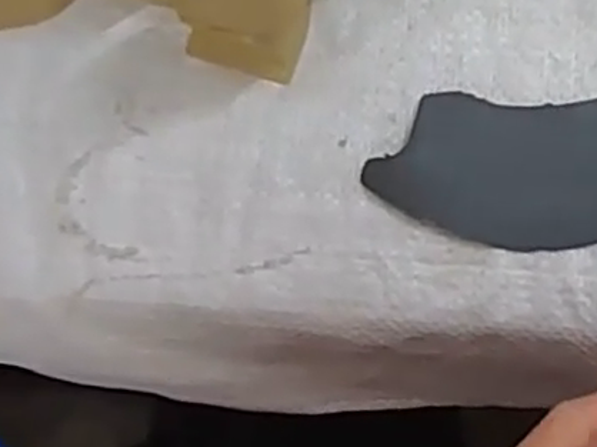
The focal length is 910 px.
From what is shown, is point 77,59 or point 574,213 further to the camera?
point 77,59

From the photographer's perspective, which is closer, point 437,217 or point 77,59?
point 437,217

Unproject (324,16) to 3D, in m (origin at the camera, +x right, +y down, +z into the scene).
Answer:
(0.011, -0.080, 0.364)

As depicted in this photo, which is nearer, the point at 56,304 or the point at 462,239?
the point at 462,239

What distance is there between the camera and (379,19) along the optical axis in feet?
1.171

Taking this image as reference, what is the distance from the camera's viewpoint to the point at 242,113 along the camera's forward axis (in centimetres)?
36.2

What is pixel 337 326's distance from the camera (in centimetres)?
34.4

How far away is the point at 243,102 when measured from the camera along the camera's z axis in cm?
36.3

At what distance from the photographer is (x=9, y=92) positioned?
38.3 centimetres

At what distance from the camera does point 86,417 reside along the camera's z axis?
1055mm

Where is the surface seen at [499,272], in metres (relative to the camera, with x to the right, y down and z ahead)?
(0.074, 0.018, 0.331)

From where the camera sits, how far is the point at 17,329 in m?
0.382

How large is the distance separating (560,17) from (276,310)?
0.154 metres

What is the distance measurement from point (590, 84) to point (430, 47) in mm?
62

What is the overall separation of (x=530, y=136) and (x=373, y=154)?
0.059 metres

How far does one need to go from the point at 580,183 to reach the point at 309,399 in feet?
0.480

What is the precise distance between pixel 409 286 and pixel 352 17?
10.7 cm

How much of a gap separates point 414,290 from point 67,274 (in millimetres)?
136

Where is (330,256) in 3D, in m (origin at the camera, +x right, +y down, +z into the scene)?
(0.012, 0.013, 0.344)

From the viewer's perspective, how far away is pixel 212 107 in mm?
365

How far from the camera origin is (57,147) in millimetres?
373
